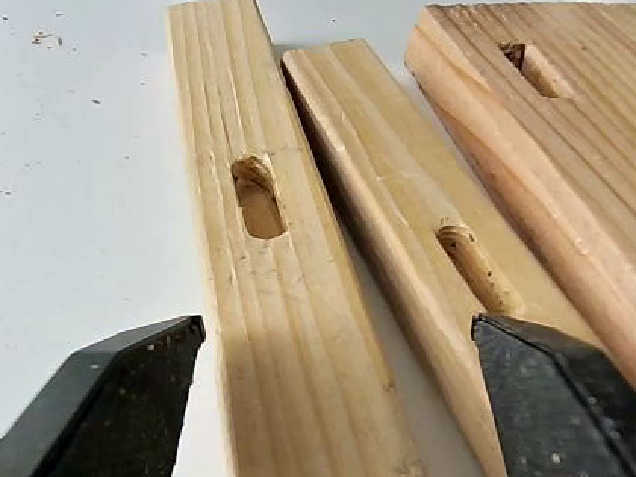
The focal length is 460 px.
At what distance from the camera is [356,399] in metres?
0.090

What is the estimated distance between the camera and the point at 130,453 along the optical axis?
0.066 meters

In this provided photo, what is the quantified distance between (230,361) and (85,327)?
0.043m

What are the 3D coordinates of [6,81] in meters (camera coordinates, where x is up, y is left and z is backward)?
(0.055, 0.110, -0.173)

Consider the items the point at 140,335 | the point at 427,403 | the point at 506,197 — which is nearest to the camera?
the point at 140,335

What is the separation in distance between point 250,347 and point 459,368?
0.156 ft

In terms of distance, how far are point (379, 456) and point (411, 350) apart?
4.2 cm

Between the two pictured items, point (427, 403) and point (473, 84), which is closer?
point (427, 403)

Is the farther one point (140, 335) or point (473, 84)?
point (473, 84)

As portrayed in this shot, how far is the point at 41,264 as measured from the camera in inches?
4.89

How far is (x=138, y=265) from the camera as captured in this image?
127mm

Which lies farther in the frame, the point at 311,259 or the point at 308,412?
the point at 311,259

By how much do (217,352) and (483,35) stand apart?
158 millimetres

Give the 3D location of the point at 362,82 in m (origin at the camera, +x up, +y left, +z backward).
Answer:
(0.053, -0.015, -0.166)

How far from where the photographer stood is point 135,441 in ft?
0.221

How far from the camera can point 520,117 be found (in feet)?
0.499

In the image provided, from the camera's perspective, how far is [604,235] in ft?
0.397

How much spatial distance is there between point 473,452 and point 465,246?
0.173 ft

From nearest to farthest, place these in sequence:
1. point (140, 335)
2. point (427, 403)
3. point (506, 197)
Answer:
1. point (140, 335)
2. point (427, 403)
3. point (506, 197)

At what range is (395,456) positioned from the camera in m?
0.083

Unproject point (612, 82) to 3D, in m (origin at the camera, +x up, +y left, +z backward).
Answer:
(0.056, -0.107, -0.175)

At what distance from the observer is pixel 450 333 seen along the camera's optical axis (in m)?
0.104

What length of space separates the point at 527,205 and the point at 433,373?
6.6 cm
